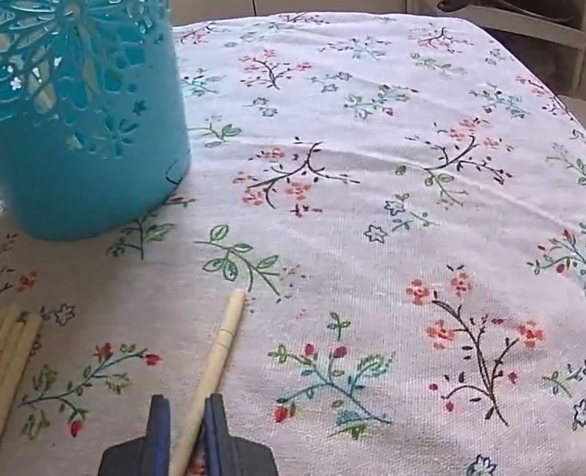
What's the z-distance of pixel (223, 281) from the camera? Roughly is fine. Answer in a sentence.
Seen from the camera, pixel (223, 281) lies at a depth of 6 in.

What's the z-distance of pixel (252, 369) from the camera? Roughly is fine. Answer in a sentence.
Seen from the camera, pixel (252, 369) lies at a depth of 5 in.

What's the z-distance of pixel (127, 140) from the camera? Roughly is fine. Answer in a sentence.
Seen from the camera, pixel (127, 140) lies at a depth of 6 in.

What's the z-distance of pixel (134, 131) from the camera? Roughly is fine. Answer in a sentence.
Seen from the camera, pixel (134, 131) lies at a depth of 6 in.

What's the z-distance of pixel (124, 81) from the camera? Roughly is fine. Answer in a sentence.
Seen from the camera, pixel (124, 81) lies at a depth of 6 in.

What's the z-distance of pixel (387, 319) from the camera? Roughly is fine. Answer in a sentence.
Seen from the camera, pixel (387, 319) lies at a depth of 6 in.

